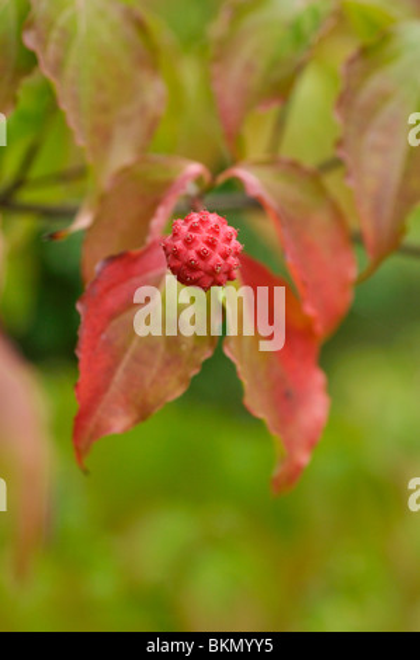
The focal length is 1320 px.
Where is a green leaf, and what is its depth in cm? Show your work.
Pixel: (138, 207)
Edge pixels: (83, 260), (184, 159)
Apparent size = sqrt((184 - 83)**2 + (260 - 159)**2) = 143 px
Physical size ~ 4.0 cm
Depth = focal length * physical size / apparent size = 1320 * 4.0 / 143 = 36.9 cm
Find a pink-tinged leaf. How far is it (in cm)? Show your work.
Pixel: (281, 379)
Edge pixels: (256, 261), (295, 480)
Apparent size = sqrt((295 - 256)**2 + (480 - 261)**2) = 222 px
Physical size ~ 6.0 cm
Depth = focal length * physical size / apparent size = 1320 * 6.0 / 222 = 35.7 cm
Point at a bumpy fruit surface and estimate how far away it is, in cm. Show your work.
Pixel: (202, 250)
Edge pixels: (176, 221), (229, 280)
Apparent size = sqrt((229 - 176)**2 + (280 - 221)**2) = 79 px
Physical size ~ 1.9 cm
Depth = focal length * physical size / apparent size = 1320 * 1.9 / 79 = 31.7 cm
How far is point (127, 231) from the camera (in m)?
0.364
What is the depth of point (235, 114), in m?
0.396
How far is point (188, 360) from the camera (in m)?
0.331
